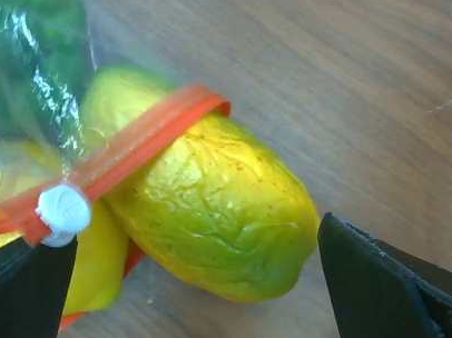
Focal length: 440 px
Considering the yellow-green fruit @ (214, 215) and the white slider @ (64, 214), the object closer to the gripper's fingertips is the yellow-green fruit.
Horizontally, the orange-red zip strip @ (147, 138) falls on this side of the gripper in the photo: left
Along the image's vertical axis, the white slider @ (64, 214) is displaced from the orange-red zip strip @ (147, 138) in this direction: down.
